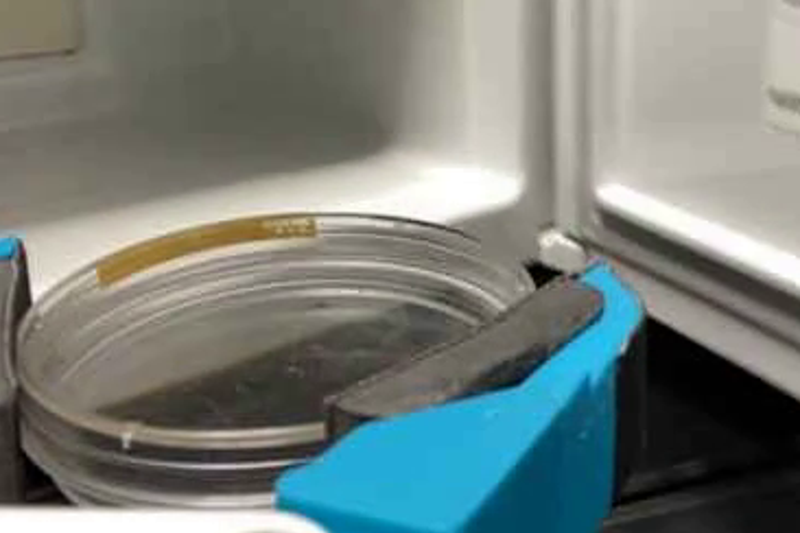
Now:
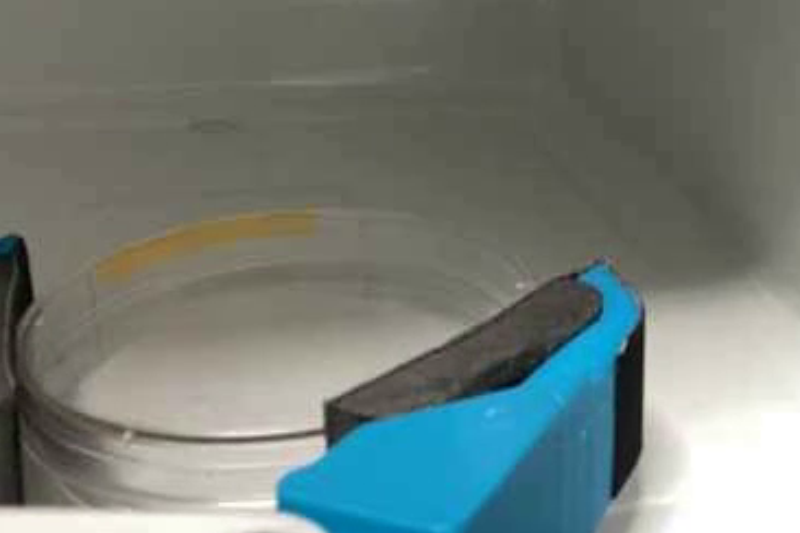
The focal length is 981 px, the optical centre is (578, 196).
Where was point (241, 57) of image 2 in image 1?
[12, 110]
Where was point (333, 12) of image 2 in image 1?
[73, 68]
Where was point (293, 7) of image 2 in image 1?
[44, 69]
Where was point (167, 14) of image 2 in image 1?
out of view
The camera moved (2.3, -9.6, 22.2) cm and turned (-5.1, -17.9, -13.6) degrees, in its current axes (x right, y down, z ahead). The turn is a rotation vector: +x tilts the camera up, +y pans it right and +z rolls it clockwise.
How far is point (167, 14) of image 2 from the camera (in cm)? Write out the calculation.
Same point in image 1: out of view, so can't triangulate
Depth by eye: about 36.1 cm
